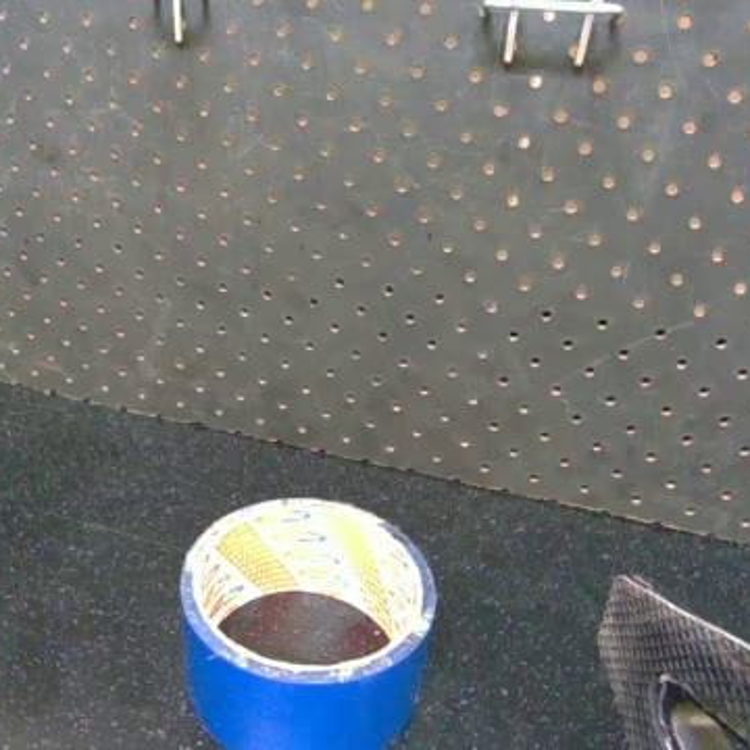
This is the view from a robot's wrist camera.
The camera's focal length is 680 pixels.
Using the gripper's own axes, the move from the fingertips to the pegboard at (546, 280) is 11.7 cm right, 3.7 cm down and 23.7 cm forward.
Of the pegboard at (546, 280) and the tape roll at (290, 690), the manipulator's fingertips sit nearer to the tape roll.
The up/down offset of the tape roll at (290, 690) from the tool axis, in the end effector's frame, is 10.9 cm down.
